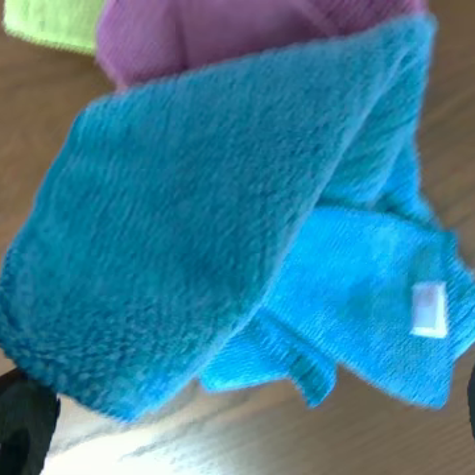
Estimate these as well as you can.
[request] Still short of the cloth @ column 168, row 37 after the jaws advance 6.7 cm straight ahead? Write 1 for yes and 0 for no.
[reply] 1
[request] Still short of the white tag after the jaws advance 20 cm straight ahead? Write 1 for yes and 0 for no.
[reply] 0
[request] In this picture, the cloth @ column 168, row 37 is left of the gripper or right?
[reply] Left, no doubt.
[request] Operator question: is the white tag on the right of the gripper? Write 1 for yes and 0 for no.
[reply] 1
